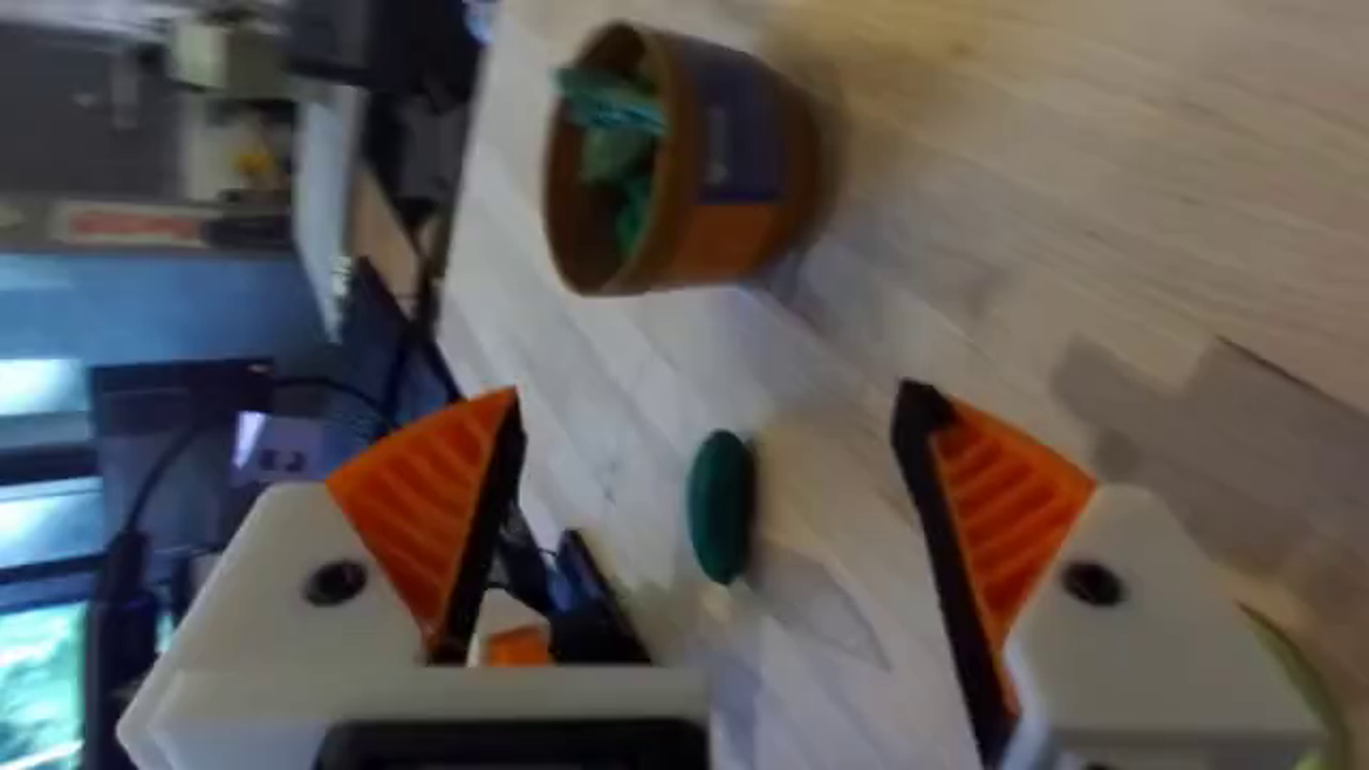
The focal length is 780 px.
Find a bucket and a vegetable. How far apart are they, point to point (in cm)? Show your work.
Bucket: at (728, 174), depth ≈ 35.9 cm
Vegetable: at (719, 507), depth ≈ 43.9 cm
Gap across the image ≈ 16.7 cm
Depth gap = 43.9 − 35.9 = 8.0 cm
Straight-line distance = √(gap across the image² + depth gap²) = √(16.7² + 8.0²) = 18.5 cm
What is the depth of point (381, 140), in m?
2.007
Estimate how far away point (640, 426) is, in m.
0.561
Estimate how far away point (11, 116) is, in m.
4.117
